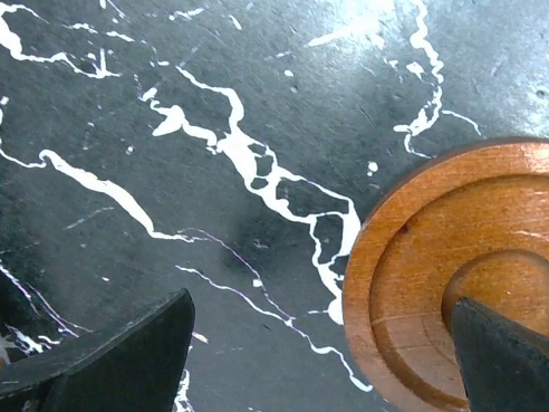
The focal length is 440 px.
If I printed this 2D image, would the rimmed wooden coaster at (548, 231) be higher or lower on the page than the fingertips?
higher
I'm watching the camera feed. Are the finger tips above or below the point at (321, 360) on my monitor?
above
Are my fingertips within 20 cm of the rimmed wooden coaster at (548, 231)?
yes
